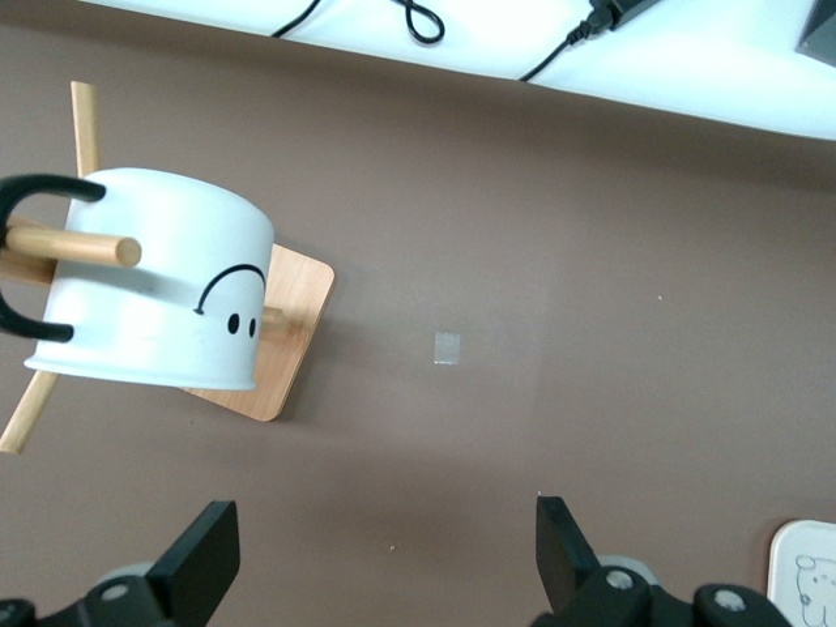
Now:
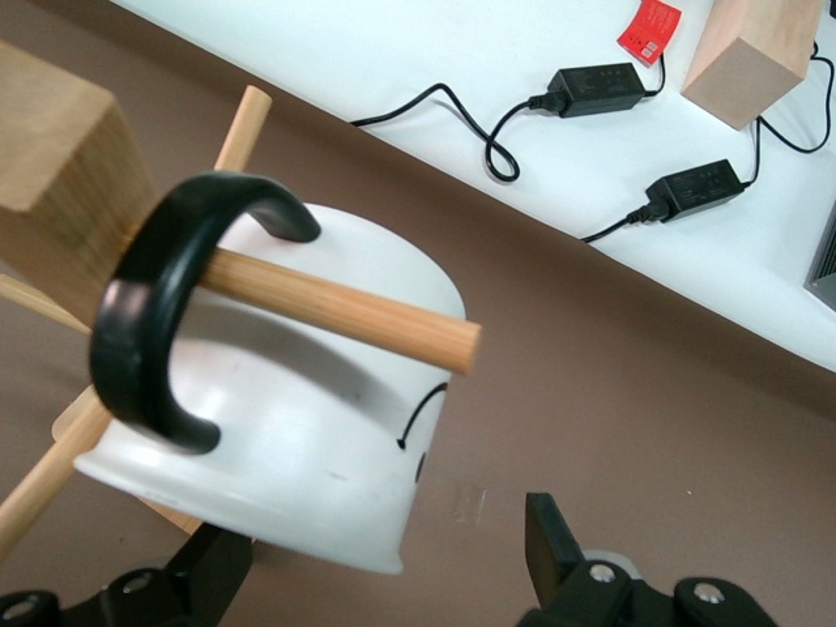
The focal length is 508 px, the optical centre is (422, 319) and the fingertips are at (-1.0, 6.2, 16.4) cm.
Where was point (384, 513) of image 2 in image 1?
[199, 355]
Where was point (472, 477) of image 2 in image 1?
[445, 325]
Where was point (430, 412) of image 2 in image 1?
[227, 287]
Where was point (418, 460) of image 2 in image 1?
[227, 319]
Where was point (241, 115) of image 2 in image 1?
[75, 103]
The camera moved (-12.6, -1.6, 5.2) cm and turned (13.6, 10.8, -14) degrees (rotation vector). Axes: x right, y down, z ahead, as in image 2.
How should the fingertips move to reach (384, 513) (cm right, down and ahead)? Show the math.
Same point in image 1: (199, 355)
Lens distortion: small
Corrected for the turn = (199, 355) rotated by (-13.6, -10.8, 14) degrees = (44, 413)
Disparity in x = 44 - 384 = -340 px
Pixels from centre = 44 - 422 = -378 px
Depth = (focal length * move right - pixels from centre * move ahead) / disparity = (508 * (-12.6) - (-378) * 5.2) / (-340) = (-6400.8 - (-1965.6)) / (-340) = -4435.2 / (-340) = 13.0 cm
Right of the camera = (x - centre x) * depth / focal length = (384 - 422) * 13.0 / 508 = -1.0 cm
Down from the camera = (y - centre y) * depth / focal length = (513 - 319) * 13.0 / 508 = 5.0 cm
From the fingertips = (right, down, depth) - fingertips = (-1.0, 5.0, 13.0) - (-1.0, 6.2, 16.4) = (0.0, -1.2, -3.4) cm
If I closed now, would that point be between the fingertips? maybe
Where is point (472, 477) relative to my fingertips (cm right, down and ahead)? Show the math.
Same point in image 1: (445, 325)
Lens distortion: small
Corrected for the turn = (445, 325) rotated by (-13.6, -10.8, 14) degrees = (331, 442)
Disparity in x = 331 - 472 = -141 px
Pixels from centre = 331 - 422 = -91 px
Depth = (focal length * move right - pixels from centre * move ahead) / disparity = (508 * (-12.6) - (-91) * 5.2) / (-141) = (-6400.8 - (-473.2)) / (-141) = -5927.6 / (-141) = 42.0 cm
Right of the camera = (x - centre x) * depth / focal length = (472 - 422) * 42.0 / 508 = 4.1 cm
Down from the camera = (y - centre y) * depth / focal length = (477 - 319) * 42.0 / 508 = 13.1 cm
From the fingertips = (right, down, depth) - fingertips = (4.1, 13.1, 42.0) - (-1.0, 6.2, 16.4) = (5.1, 6.9, 25.6) cm
If I closed now, would that point be between the fingertips? no
